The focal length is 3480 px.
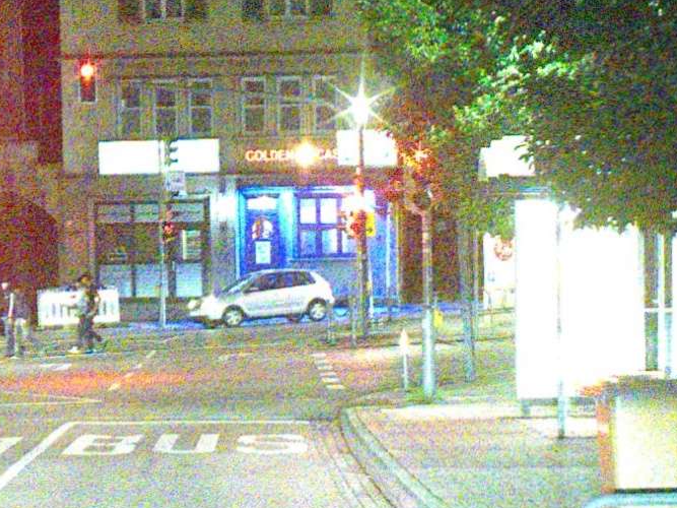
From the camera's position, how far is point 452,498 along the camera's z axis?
2311 centimetres

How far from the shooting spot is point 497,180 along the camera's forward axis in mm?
38758

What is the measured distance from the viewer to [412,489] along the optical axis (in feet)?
87.3

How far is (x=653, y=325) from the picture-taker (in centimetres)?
3563

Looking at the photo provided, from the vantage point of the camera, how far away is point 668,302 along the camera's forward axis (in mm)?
31170
